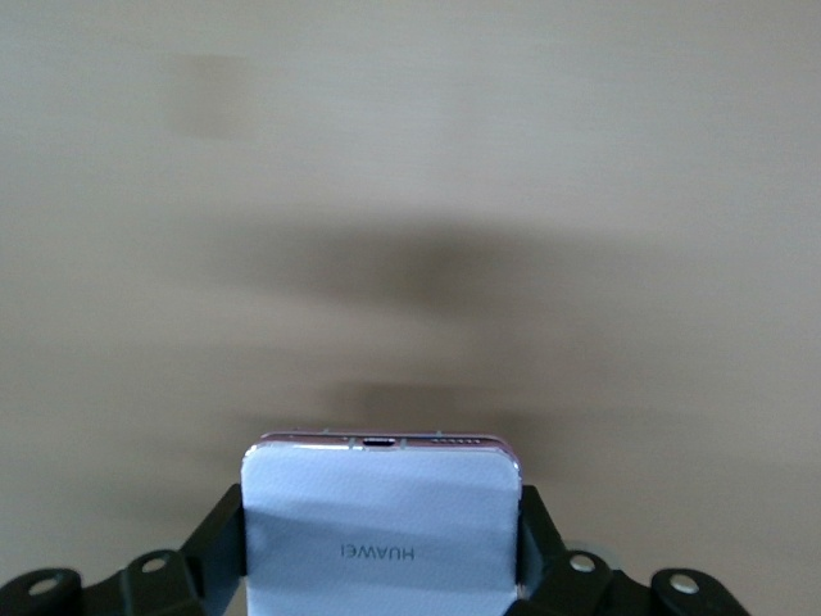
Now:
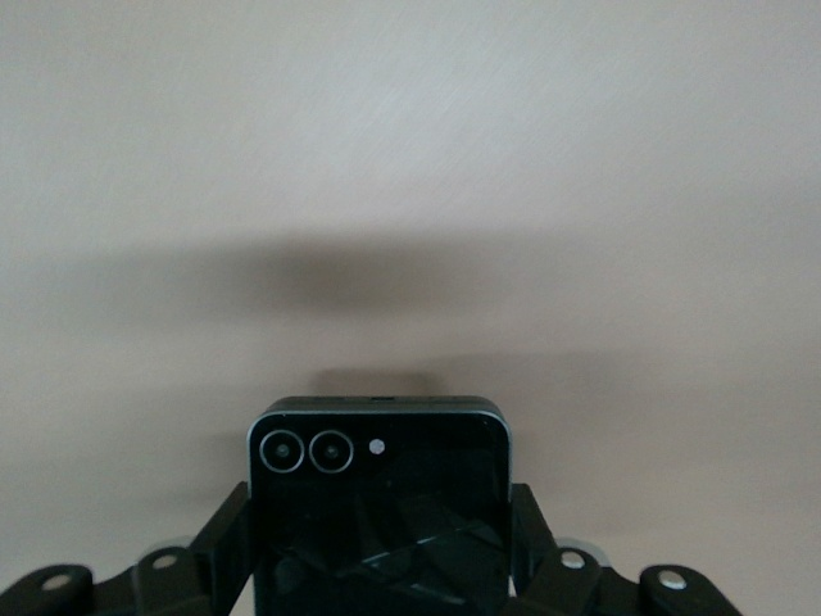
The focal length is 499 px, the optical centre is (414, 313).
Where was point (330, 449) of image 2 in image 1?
moved
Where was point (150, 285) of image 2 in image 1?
out of view
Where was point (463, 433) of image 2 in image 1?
moved
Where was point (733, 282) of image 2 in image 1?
[84, 358]
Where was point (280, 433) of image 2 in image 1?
moved
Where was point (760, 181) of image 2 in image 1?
[99, 278]
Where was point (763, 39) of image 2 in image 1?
[91, 161]
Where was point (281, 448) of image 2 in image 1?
moved
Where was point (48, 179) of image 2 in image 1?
out of view
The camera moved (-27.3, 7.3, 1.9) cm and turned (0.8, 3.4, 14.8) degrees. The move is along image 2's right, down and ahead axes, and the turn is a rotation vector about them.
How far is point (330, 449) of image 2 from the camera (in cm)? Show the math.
Same point in image 1: it moved, so can't triangulate
Depth by eye ~ 13.1 cm
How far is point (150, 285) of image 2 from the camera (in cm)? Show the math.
Same point in image 1: out of view, so can't triangulate
Depth by eye ~ 18.0 cm
